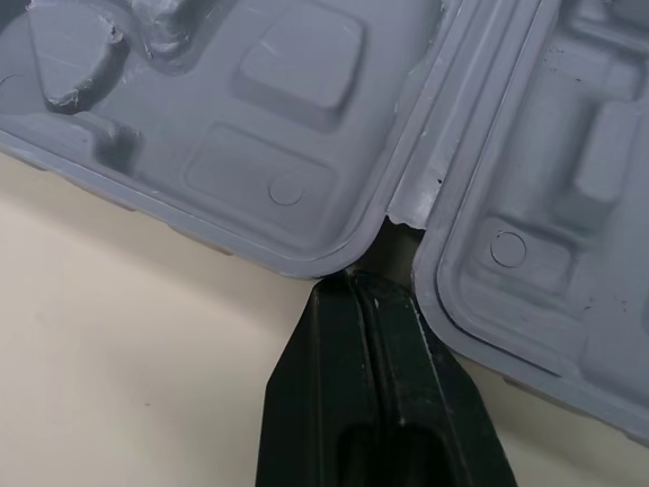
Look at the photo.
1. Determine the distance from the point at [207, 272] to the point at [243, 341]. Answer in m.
0.018 metres
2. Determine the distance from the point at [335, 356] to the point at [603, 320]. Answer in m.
0.064 metres
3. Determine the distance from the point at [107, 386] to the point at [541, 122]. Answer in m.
0.117 metres
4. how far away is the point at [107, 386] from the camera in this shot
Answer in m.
0.099 metres
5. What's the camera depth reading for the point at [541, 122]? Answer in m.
0.104 metres
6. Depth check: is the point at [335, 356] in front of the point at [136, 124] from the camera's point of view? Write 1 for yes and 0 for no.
1
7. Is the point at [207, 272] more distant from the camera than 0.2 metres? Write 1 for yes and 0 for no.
0
